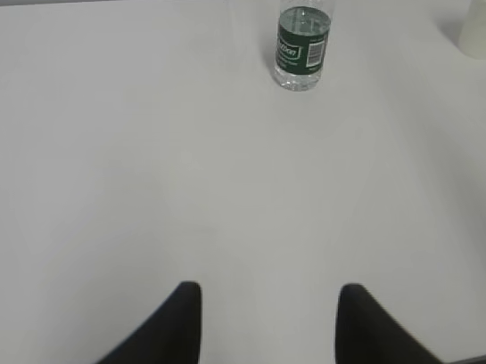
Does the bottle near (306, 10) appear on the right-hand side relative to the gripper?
yes

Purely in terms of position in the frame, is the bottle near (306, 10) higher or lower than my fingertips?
In the frame, the bottle near (306, 10) appears higher than the fingertips.

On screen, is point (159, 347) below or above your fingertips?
In the image, point (159, 347) is below the fingertips.

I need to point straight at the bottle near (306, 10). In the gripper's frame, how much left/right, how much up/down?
Shift 3.3 cm to the right and 7.9 cm up.

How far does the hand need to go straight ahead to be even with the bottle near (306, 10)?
Estimated 34.1 cm.

